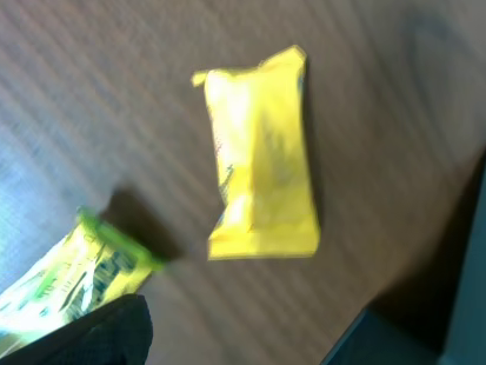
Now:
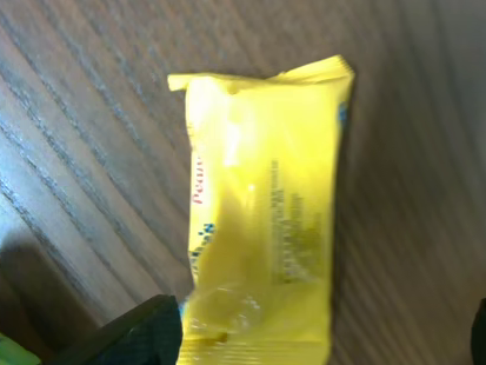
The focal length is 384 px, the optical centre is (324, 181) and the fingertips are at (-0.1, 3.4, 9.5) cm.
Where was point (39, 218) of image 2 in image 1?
[130, 174]
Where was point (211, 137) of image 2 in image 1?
[223, 109]
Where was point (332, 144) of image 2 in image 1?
[296, 102]
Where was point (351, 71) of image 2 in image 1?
[303, 56]
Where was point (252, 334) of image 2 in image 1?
[266, 223]
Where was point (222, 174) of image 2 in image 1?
[233, 130]
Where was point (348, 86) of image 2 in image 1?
[302, 66]
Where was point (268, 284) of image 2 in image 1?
[270, 190]
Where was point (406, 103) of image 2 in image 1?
[346, 71]
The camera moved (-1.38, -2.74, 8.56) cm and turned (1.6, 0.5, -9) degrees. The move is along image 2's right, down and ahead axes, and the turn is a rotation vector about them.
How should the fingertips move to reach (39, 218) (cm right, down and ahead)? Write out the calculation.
Same point in image 1: (130, 174)
Lens distortion: small
With the camera's turn undone = (130, 174) rotated by (-1.6, -0.5, 9) degrees = (129, 154)
Disparity in x = 129 − 39 = 90 px
Pixels from centre = 129 − 324 = -195 px
Depth = (focal length × move right − pixels from centre × move ahead) ÷ disparity = (384 × (-1.38) − (-195) × 8.56) ÷ 90 = (-529.92 − (-1669.2)) ÷ 90 = 1139.28 ÷ 90 = 12.7 cm
Right of the camera ≈ -9.6 cm
Down from the camera ≈ 1.2 cm
From the fingertips = (right, down, depth) − fingertips = (-9.6, 1.2, 12.7) − (-0.1, 3.4, 9.5) = (-9.5, -2.2, 3.2) cm
Would closing now pinch that exact spot? no
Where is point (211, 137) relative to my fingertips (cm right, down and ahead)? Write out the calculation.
Same point in image 1: (223, 109)
Lens distortion: small
With the camera's turn undone = (223, 109) rotated by (-1.6, -0.5, 9) degrees = (232, 105)
Disparity in y = 105 − 137 = -32 px
Pixels from centre = 105 − 181 = -76 px
Depth = (focal length × move down − pixels from centre × move ahead) ÷ disparity = (384 × (-2.74) − (-76) × 8.56) ÷ (-32) = (-1052.16 − (-650.56)) ÷ (-32) = -401.6 ÷ (-32) = 12.6 cm
Right of the camera = (x − centre x) × depth ÷ focal length = (211 − 324) × 12.6 ÷ 384 = -3.7 cm
Down from the camera = (y − centre y) × depth ÷ focal length = (137 − 181) × 12.6 ÷ 384 = -1.4 cm
From the fingertips = (right, down, depth) − fingertips = (-3.7, -1.4, 12.6) − (-0.1, 3.4, 9.5) = (-3.6, -4.8, 3.1) cm
Would closing now pinch that exact spot? no
